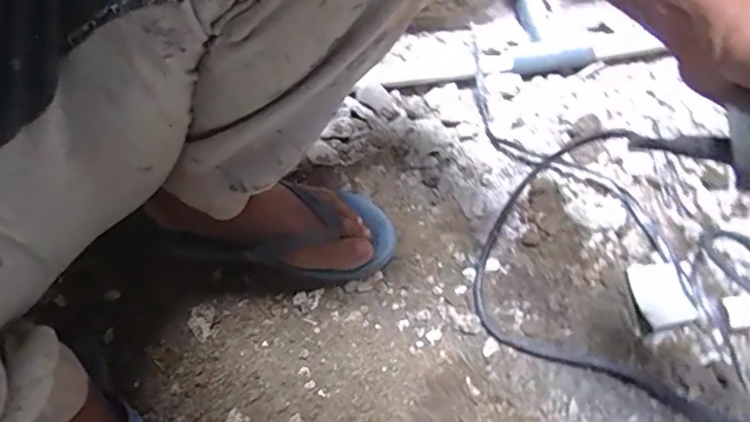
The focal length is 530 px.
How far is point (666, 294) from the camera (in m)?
0.48
